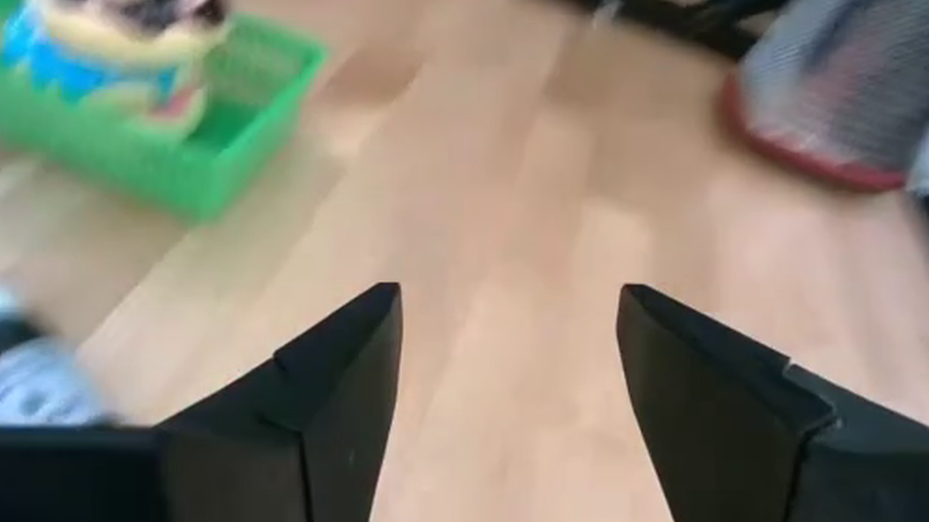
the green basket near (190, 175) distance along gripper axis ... 15.8 cm
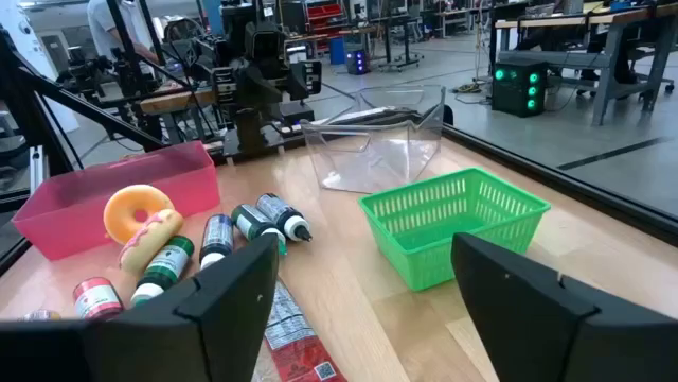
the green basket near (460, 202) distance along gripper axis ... 28.0 cm
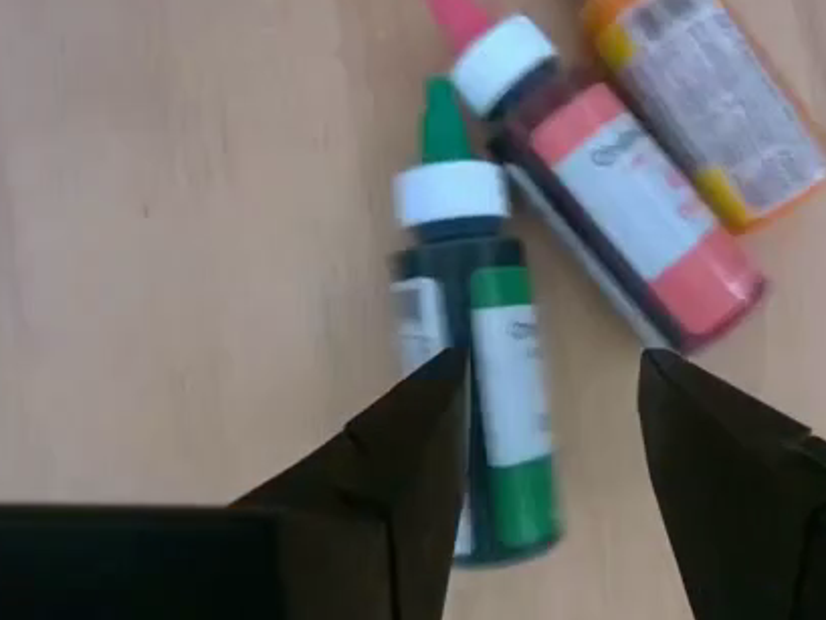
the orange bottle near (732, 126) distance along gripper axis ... 7.5 cm
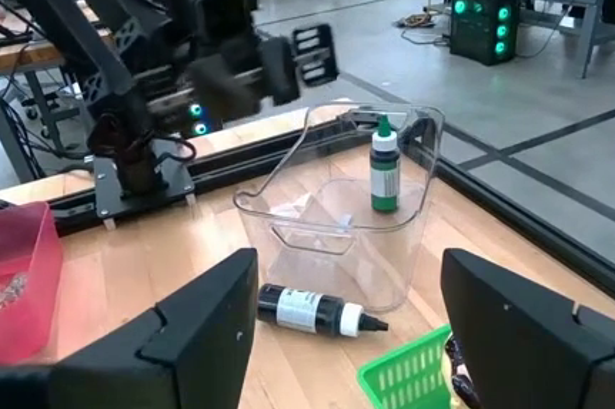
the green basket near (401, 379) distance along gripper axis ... 17.0 cm
